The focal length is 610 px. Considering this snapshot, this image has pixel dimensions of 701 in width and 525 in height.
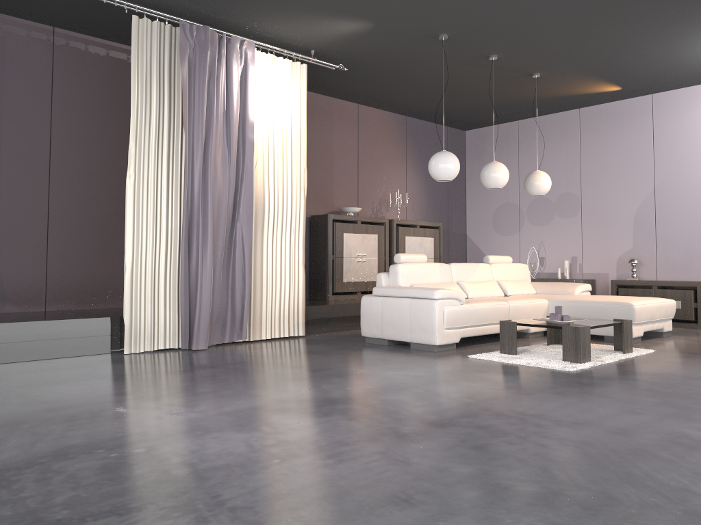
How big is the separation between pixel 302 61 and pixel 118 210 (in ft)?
8.37

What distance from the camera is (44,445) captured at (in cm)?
245

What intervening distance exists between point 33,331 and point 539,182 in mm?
5305

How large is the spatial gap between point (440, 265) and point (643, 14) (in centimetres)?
298

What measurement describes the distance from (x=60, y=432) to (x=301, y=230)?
12.5ft

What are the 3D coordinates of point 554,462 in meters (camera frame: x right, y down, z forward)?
(0.76, 0.85, 2.25)

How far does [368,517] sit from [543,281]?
7.31 metres

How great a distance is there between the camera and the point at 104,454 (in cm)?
233

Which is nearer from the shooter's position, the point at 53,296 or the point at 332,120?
the point at 53,296

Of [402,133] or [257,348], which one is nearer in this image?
[257,348]

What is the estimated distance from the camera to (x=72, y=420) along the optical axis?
9.36 ft

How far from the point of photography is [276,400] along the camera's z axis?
129 inches

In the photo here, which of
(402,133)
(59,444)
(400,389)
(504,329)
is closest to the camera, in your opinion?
(59,444)

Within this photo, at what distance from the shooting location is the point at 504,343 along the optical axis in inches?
195

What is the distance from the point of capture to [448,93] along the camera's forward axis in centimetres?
799

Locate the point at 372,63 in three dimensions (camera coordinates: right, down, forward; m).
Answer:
(0.25, -1.90, 6.79)

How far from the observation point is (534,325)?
188 inches

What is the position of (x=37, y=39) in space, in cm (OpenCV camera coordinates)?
(-293, -181, 568)

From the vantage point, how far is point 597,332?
5.93 m

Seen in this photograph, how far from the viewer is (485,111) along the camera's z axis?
8.91 meters

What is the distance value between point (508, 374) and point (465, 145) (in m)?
6.58

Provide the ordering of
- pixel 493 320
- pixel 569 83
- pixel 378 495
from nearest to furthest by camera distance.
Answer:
pixel 378 495 → pixel 493 320 → pixel 569 83

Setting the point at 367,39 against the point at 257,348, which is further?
the point at 367,39
